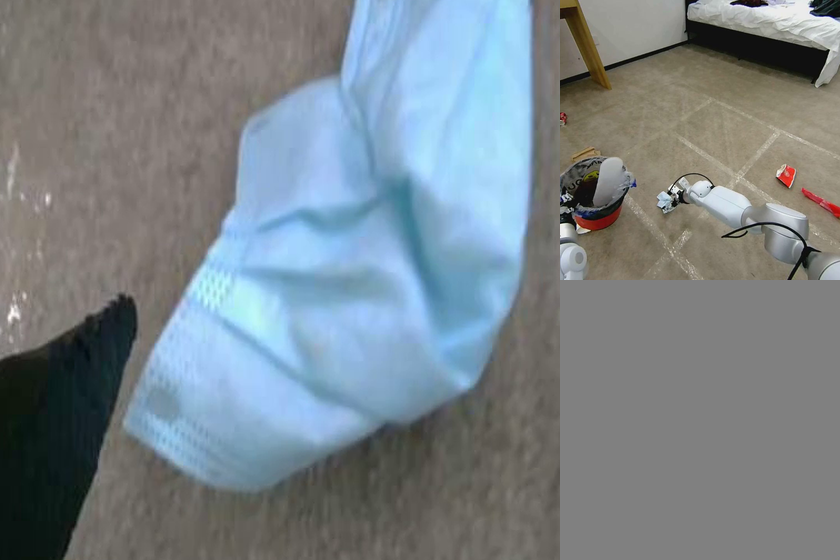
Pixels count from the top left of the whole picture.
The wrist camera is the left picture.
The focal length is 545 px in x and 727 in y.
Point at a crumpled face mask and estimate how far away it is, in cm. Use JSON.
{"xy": [363, 250], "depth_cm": 12.9}
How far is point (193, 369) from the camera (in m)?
0.126
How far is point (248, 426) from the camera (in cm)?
12.6
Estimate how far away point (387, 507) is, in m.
0.142
